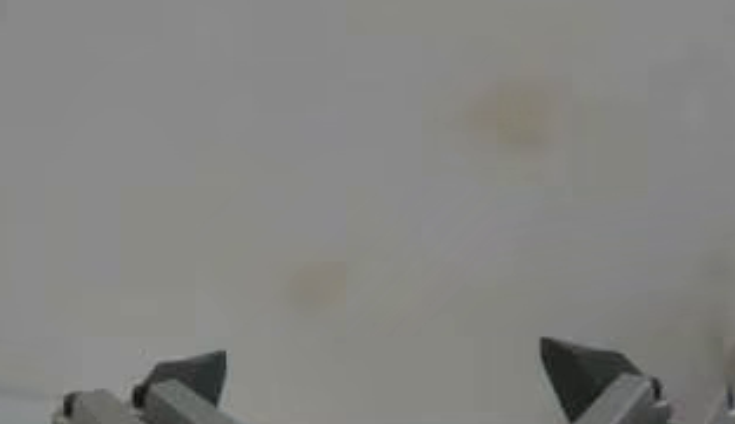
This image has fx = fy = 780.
Give me the range from the camera to the point at <375, 359>.
Options: 46.5 cm | 71.5 cm | 30.2 cm
=> 71.5 cm
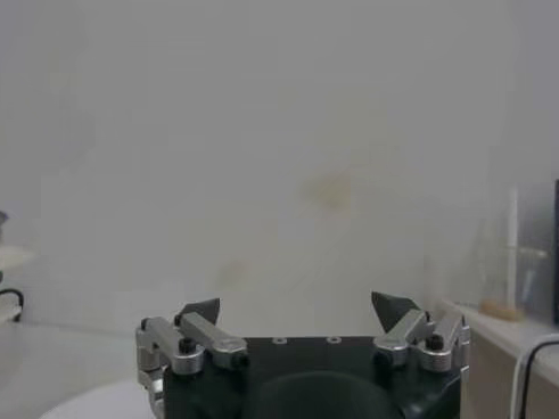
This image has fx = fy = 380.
Give me the range from the camera to the point at <333, 120>.
Options: 33.9 cm | 17.1 cm | 8.6 cm | 67.1 cm
=> 67.1 cm
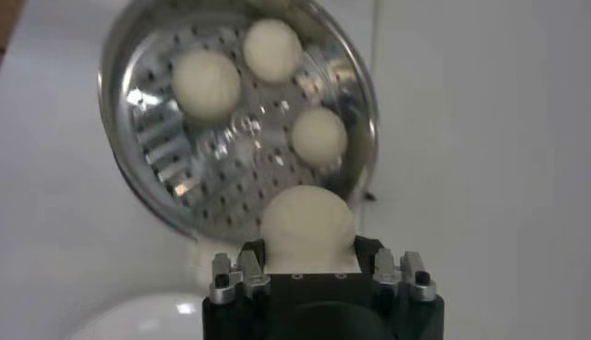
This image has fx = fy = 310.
Give me the range from the camera to the point at <243, 56>.
Options: 38.5 cm | 66.1 cm
=> 38.5 cm
